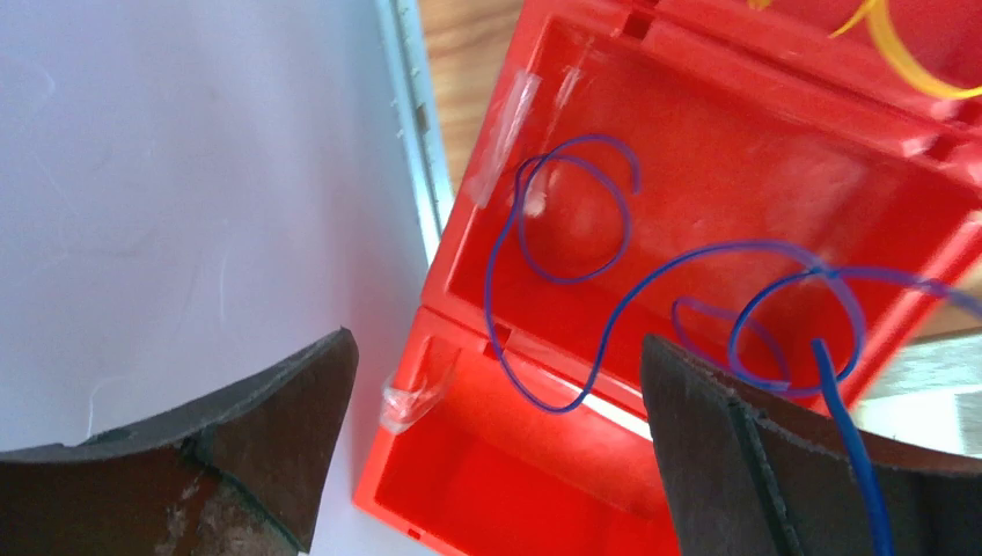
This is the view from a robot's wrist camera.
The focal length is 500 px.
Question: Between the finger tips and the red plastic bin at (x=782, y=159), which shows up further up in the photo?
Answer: The red plastic bin at (x=782, y=159)

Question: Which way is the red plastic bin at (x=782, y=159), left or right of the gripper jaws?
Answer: Right

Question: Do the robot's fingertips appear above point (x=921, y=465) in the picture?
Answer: Yes

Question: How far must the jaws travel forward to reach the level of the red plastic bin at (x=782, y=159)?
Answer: About 3.7 in

